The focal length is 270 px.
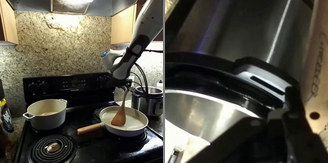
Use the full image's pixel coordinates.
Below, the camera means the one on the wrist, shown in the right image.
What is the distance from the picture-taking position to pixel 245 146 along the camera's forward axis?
0.348 feet

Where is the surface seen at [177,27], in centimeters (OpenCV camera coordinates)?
(-8.2, -6.6, 32.8)

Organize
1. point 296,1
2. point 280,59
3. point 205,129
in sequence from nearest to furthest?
point 280,59 < point 296,1 < point 205,129

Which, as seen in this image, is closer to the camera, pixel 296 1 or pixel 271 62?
pixel 271 62

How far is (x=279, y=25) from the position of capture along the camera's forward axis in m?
0.330

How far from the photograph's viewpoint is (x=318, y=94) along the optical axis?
14.7cm

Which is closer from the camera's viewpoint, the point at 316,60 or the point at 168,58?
the point at 316,60

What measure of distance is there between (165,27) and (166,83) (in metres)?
0.069

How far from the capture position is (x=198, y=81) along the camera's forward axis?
0.953 ft

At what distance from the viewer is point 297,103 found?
141mm

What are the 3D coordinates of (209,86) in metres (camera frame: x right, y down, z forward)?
(-0.038, 0.005, 0.287)

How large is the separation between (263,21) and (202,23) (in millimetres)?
73

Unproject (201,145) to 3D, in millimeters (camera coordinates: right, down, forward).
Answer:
(-186, 263, 1126)

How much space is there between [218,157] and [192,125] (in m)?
0.352

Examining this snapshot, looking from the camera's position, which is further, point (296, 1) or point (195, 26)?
point (296, 1)

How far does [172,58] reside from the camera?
0.297 metres

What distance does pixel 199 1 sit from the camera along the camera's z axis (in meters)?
0.346

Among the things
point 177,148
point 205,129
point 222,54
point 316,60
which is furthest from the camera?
point 177,148

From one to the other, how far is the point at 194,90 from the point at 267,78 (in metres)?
0.082

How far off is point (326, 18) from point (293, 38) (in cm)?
18.7

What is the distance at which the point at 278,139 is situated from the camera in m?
0.119

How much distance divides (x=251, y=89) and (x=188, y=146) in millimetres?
1081

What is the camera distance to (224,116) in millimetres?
436
